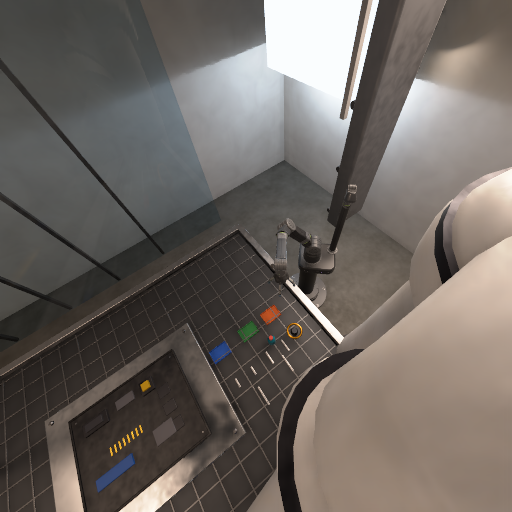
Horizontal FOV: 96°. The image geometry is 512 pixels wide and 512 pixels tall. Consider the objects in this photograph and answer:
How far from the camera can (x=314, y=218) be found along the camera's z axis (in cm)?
321.3

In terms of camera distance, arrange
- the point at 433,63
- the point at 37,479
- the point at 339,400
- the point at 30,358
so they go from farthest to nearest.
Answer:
the point at 30,358 > the point at 433,63 > the point at 37,479 > the point at 339,400

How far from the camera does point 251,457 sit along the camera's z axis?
53.19 inches

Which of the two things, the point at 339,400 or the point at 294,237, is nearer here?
the point at 339,400

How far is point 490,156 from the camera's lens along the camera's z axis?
1687mm

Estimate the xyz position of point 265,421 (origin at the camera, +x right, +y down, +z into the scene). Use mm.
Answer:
(60, 1040, 1434)

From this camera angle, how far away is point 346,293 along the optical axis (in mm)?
2601

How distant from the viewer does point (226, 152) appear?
3182mm

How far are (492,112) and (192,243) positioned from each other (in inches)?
122.66

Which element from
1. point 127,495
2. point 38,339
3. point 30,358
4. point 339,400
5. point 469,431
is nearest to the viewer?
point 469,431

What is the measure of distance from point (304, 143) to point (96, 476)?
387.3 centimetres

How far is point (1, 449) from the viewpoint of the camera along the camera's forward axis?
4.961 feet

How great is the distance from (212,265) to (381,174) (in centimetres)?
209.1

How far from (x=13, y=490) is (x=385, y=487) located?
7.527 feet

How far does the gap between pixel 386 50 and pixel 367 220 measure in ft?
7.56

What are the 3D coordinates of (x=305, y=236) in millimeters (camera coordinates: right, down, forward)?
(362, -143, 1669)

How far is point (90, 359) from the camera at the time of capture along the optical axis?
1.76 meters

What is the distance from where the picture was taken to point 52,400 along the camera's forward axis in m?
1.63

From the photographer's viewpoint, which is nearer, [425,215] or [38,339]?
[425,215]

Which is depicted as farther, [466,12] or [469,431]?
[466,12]

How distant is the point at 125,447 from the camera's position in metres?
1.39

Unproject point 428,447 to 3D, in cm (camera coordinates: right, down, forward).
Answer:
(18.1, 20.1, 23.9)

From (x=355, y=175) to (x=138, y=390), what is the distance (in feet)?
6.99
